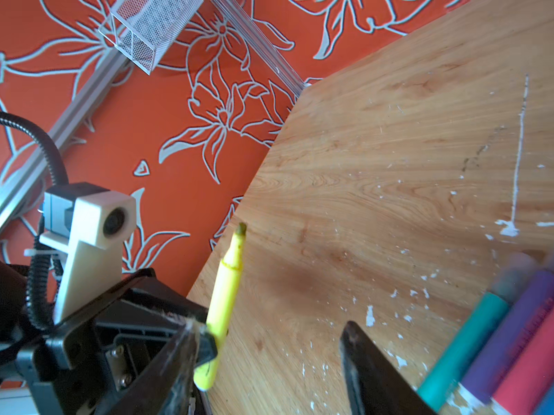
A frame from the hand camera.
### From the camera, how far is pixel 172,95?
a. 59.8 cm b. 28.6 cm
a. 59.8 cm

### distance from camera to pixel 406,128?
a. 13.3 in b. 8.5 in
a. 13.3 in

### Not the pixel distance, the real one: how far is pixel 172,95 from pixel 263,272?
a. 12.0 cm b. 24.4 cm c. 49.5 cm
c. 49.5 cm

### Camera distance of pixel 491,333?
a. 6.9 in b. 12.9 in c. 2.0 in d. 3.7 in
a. 6.9 in

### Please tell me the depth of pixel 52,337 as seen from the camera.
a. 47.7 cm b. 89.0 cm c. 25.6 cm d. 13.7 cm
d. 13.7 cm

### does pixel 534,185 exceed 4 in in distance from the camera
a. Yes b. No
a. Yes

